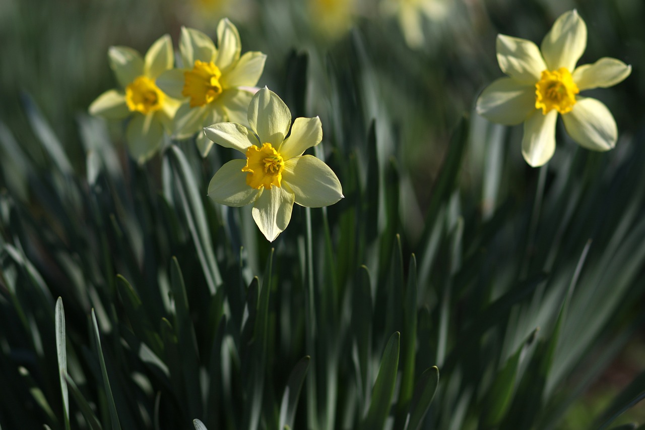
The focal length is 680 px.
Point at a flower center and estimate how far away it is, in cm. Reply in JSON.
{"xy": [263, 167], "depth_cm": 34.3}
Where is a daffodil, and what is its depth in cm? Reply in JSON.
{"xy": [552, 90], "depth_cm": 38.9}
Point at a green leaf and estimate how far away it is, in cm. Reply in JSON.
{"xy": [186, 341], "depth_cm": 38.9}
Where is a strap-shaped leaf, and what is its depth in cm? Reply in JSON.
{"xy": [384, 386], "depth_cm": 37.0}
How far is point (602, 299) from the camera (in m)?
0.50
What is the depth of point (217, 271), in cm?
41.8
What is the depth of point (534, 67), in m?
0.40
